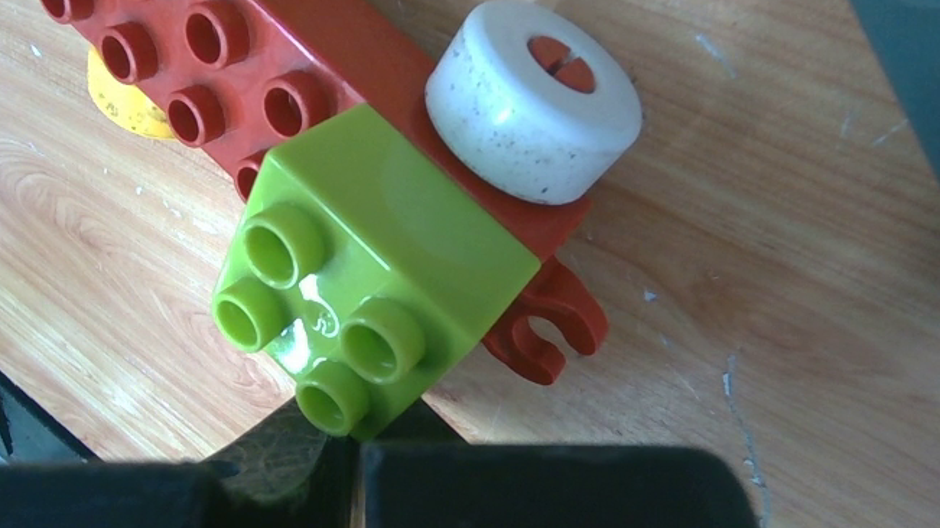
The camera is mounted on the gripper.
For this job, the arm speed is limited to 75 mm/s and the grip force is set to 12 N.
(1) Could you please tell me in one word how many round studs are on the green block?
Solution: Four
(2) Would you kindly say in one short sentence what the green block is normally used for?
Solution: It is normally used for building toy structures by joining it to other pieces.
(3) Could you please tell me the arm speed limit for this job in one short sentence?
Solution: The arm speed limit is 75 mm/s.
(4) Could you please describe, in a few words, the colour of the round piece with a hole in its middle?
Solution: White with dark specks
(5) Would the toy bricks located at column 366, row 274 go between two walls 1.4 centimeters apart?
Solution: no
